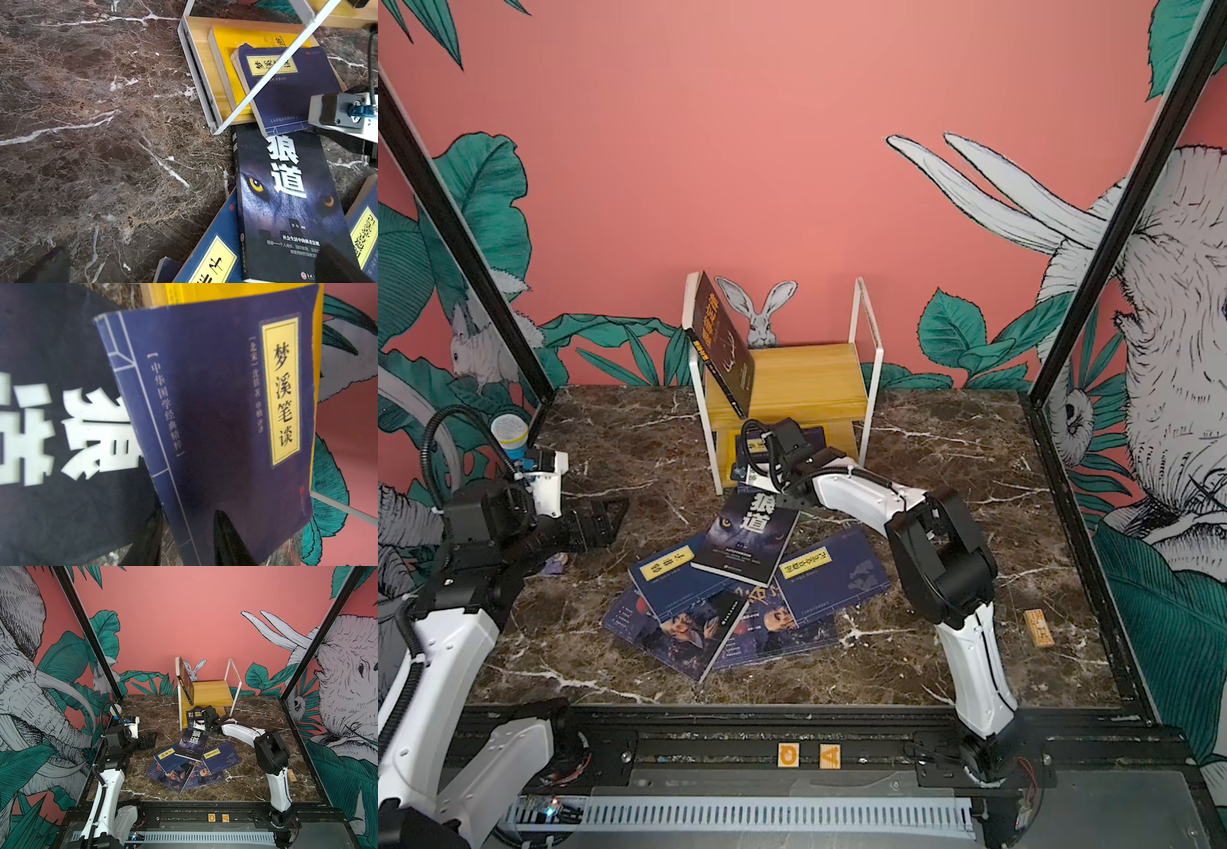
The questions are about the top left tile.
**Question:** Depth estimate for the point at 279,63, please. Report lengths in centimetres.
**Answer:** About 24.3 cm from the camera.

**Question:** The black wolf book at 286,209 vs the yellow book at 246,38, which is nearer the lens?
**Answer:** Should be the black wolf book.

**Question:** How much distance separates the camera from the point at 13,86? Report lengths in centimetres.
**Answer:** The camera is 31.1 cm from the point at 13,86.

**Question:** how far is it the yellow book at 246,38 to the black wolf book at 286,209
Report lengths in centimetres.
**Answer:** 25.3 cm

